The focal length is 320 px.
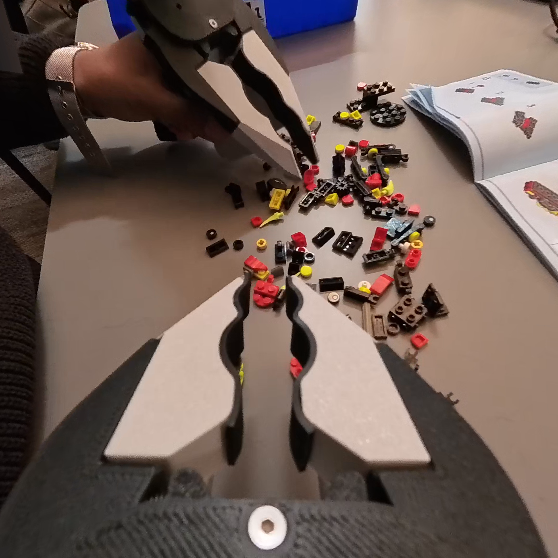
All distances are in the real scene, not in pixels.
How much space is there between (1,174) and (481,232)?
2.152 meters

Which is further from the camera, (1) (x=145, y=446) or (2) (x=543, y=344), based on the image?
(2) (x=543, y=344)

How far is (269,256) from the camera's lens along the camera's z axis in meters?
0.239

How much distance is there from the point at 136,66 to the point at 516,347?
0.324 meters

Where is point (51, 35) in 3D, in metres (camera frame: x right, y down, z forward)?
(-0.193, -0.203, 0.285)

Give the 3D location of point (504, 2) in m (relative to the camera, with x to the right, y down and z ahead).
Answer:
(0.259, -0.316, 0.409)

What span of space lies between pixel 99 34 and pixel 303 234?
1.644ft

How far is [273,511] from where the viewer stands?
0.161 ft

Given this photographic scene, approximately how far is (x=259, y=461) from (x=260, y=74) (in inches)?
10.24

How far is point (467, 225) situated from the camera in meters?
0.236

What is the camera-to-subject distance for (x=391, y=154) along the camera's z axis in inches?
10.78

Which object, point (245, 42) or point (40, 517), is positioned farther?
point (245, 42)

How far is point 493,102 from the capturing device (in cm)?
27.7

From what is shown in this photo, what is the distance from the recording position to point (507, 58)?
34.5 centimetres

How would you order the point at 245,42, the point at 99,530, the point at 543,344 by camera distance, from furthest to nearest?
the point at 245,42 → the point at 543,344 → the point at 99,530

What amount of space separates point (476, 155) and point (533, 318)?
129 mm

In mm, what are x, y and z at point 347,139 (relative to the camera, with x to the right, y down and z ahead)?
(62, -123, 304)

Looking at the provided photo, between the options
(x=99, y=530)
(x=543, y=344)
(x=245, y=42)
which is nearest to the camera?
(x=99, y=530)

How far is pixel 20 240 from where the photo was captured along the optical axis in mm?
1329

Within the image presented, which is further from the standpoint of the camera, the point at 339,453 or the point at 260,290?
the point at 260,290

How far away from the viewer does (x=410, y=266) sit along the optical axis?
217 mm

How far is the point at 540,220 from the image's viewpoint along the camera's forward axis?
0.227 meters

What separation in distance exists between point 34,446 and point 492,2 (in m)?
0.621
